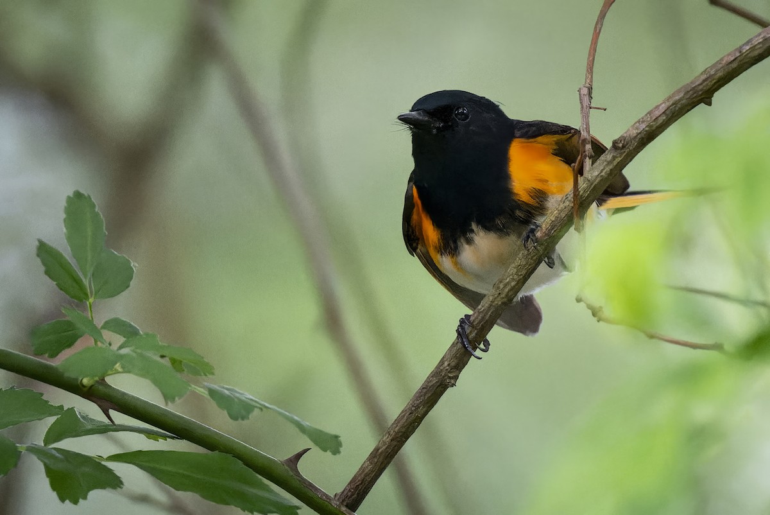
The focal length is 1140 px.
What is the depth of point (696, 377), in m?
0.291
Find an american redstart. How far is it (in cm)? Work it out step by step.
Location: (490, 196)
Edge pixels: (474, 95), (509, 329)
Apparent size = √((509 - 474)² + (329 - 95)²) = 237 px
Actual size ≈ 8.1 cm
Depth = focal length × actual size / apparent size = 1140 × 8.1 / 237 = 39.0 cm
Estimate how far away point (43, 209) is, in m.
0.552
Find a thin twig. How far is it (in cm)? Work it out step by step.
Location: (646, 332)
Edge pixels: (575, 300), (723, 350)
Apparent size = √((723 - 575)² + (350 - 300)²) = 156 px
Actual size ≈ 4.3 cm
Depth = focal length × actual size / apparent size = 1140 × 4.3 / 156 = 31.4 cm
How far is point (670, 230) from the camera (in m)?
0.329
